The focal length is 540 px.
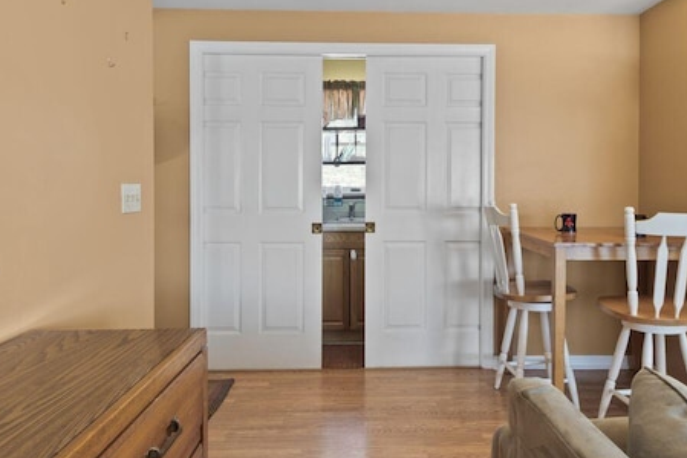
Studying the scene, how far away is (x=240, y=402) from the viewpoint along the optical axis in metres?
3.13

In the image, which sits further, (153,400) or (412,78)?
(412,78)

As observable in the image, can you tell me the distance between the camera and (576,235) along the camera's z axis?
294 cm

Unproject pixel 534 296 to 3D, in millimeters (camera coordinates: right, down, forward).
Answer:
(1071, 376, 2944)

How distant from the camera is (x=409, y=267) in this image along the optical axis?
3.62 meters

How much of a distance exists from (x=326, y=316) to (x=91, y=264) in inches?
107

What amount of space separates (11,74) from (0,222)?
396mm

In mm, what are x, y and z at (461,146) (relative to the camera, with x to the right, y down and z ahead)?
(789, -551, 3527)

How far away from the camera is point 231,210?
11.9 ft

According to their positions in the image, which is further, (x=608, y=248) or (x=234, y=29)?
(x=234, y=29)

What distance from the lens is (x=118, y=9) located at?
7.03 feet

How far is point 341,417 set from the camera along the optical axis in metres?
2.88

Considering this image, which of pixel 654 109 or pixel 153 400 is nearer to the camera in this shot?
pixel 153 400

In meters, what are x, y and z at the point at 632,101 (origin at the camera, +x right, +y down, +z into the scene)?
(1.96, -0.86, 3.47)

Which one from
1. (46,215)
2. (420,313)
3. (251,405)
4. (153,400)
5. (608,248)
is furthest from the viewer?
(420,313)

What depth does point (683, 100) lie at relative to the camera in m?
2.95

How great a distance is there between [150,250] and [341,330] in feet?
7.71

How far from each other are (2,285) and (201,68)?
2365 mm

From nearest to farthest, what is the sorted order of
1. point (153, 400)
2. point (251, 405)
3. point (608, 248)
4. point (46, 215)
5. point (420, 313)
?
point (153, 400) < point (46, 215) < point (608, 248) < point (251, 405) < point (420, 313)

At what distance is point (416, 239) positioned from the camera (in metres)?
3.60

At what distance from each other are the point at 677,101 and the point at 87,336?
3.22m

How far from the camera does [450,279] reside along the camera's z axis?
3.61m

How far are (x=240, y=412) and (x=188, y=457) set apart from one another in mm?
1651
